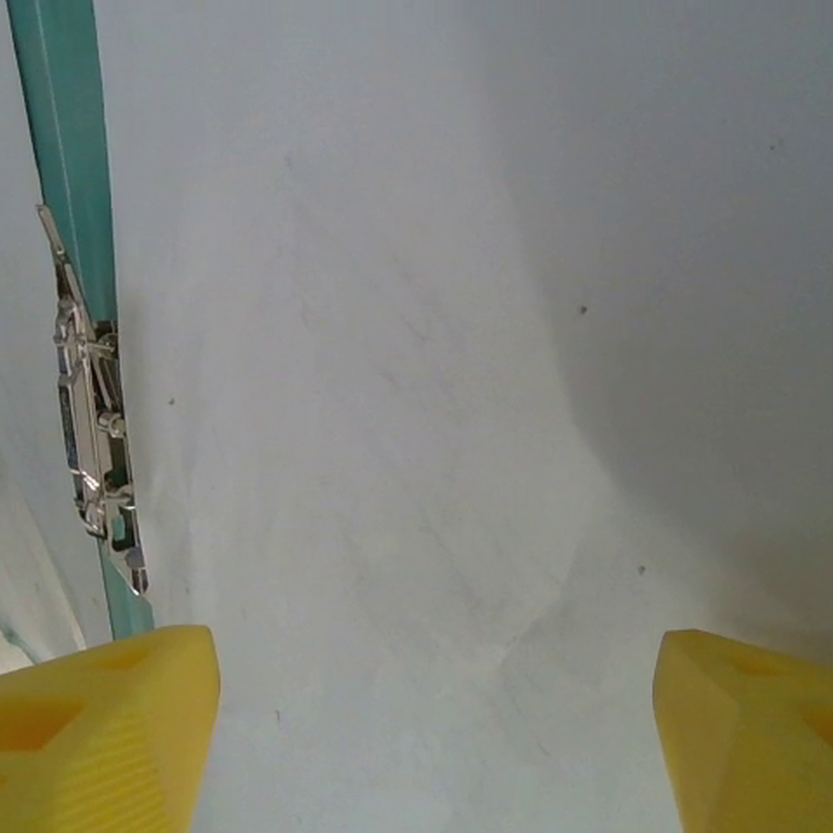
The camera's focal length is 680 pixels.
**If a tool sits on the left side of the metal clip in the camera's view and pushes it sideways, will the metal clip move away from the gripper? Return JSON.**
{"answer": "no"}

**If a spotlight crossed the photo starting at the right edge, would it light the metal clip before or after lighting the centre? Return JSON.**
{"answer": "after"}

